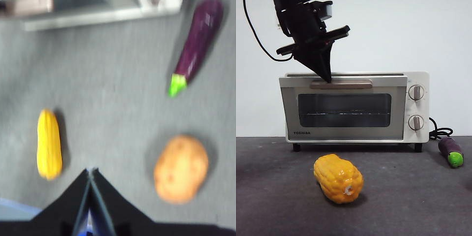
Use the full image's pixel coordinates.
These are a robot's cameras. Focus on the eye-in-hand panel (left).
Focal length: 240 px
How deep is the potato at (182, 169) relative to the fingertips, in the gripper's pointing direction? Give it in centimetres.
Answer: 16.0
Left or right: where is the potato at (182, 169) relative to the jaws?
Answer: right
